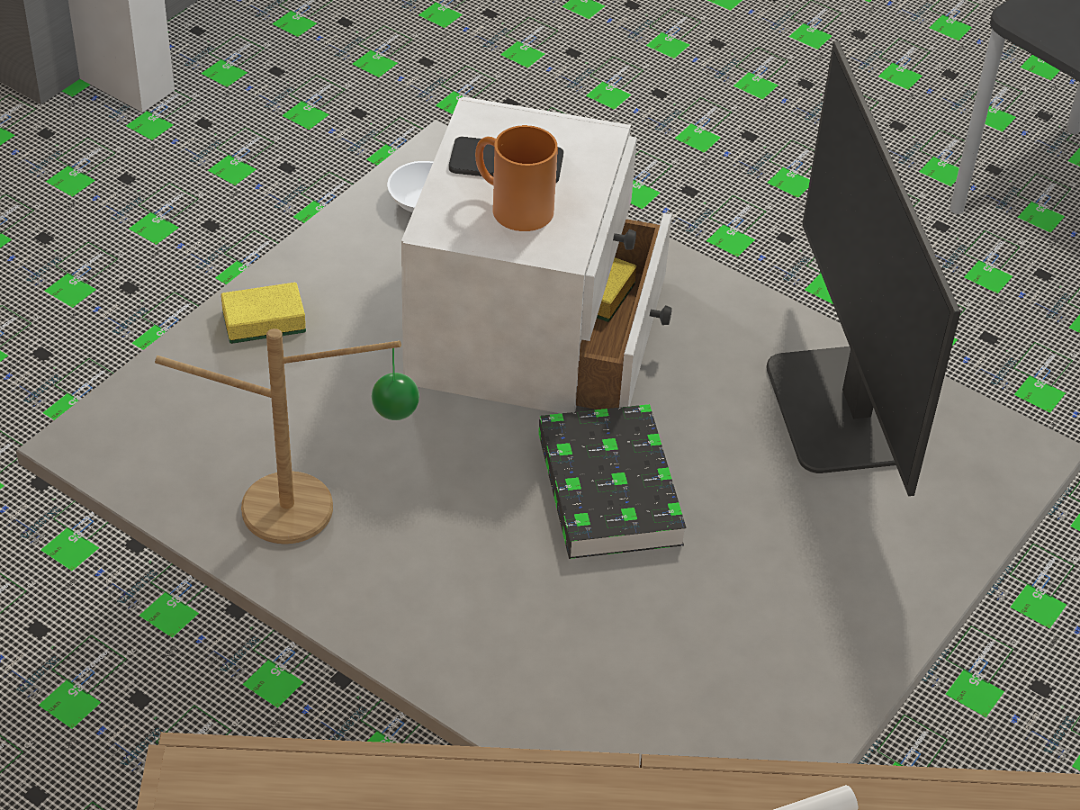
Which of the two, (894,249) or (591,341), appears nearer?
(894,249)

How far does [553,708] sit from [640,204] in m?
1.788

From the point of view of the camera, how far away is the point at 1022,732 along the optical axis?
3.255 m

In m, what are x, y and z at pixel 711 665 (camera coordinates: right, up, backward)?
(0.207, -0.315, -2.528)

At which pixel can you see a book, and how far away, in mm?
[610,481], 2681 mm

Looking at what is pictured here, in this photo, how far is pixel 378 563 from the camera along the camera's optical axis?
8.590 ft

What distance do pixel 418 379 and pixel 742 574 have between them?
525 mm

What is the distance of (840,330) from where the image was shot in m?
2.941

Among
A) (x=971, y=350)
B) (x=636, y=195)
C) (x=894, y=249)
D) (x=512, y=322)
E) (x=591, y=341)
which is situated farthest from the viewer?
(x=636, y=195)

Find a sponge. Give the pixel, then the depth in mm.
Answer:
(263, 311), 2873 mm

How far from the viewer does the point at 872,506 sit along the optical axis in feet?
8.909

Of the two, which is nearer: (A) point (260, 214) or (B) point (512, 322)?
(B) point (512, 322)

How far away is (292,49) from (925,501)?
84.35 inches

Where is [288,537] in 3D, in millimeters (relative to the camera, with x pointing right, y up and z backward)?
(-316, -167, -2626)

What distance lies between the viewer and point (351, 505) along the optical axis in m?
2.683

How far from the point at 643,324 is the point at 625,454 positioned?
0.607 ft

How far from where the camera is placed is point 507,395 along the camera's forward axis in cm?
280.8

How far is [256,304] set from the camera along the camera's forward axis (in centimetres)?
288.2

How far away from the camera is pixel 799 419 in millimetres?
2804
